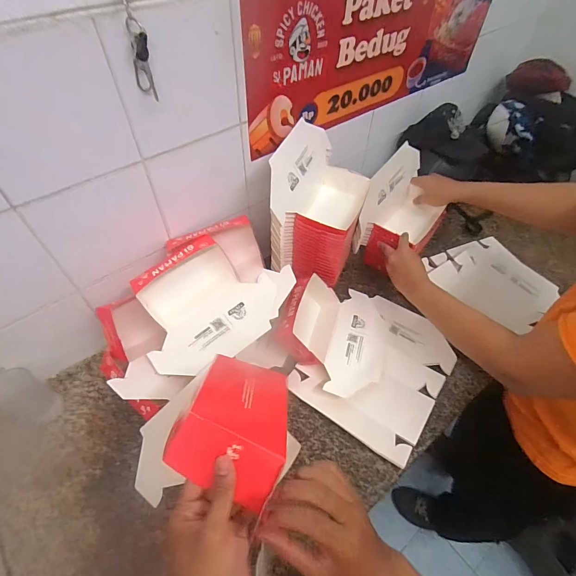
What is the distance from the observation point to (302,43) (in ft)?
2.10

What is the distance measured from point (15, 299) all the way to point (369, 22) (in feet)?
2.86

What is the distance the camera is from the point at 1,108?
439 mm

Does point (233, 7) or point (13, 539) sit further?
point (13, 539)

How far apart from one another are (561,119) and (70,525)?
1.68 metres

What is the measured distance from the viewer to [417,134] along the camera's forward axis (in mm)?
968

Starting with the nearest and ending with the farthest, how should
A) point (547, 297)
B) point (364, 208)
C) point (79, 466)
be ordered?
point (79, 466), point (364, 208), point (547, 297)

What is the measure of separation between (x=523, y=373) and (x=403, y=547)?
3.854ft

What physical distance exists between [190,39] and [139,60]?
9.1cm

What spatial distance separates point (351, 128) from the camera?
35.56 inches

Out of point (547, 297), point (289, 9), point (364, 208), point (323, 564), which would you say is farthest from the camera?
point (547, 297)

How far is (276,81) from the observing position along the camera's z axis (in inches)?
25.90

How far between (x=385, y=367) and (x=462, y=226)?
1.856 ft

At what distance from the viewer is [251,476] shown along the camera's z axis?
352mm

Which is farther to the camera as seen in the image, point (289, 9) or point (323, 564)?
point (289, 9)

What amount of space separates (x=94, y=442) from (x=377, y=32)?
102.9cm

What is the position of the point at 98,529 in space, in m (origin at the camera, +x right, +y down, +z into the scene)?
(-0.332, 0.424, 0.610)

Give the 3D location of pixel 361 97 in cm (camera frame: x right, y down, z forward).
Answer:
(17.7, -46.0, 83.8)

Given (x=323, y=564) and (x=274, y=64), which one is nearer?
(x=323, y=564)

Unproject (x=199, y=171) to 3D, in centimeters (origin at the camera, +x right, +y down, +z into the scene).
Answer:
(-17.3, -22.7, 67.8)

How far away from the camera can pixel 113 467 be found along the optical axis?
26.13 inches

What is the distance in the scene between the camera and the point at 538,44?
1137mm

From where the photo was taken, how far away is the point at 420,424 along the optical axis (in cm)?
71.9
